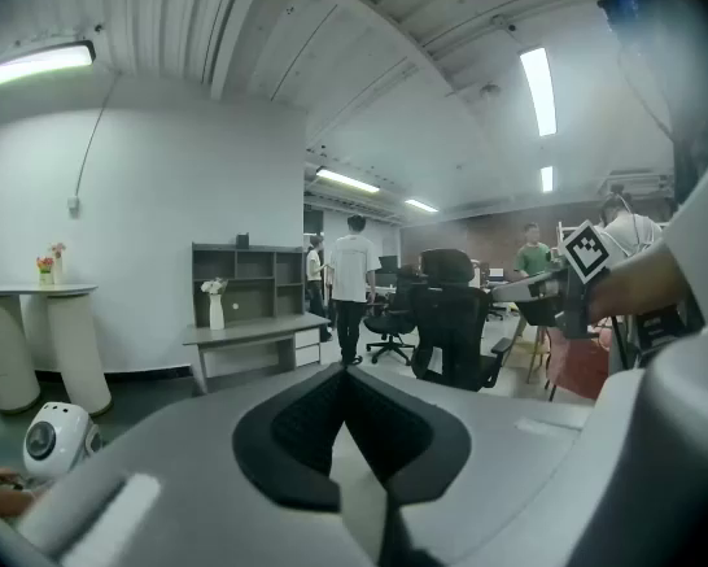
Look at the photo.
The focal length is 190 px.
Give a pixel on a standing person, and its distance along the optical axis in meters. 352,287, 2.13 metres
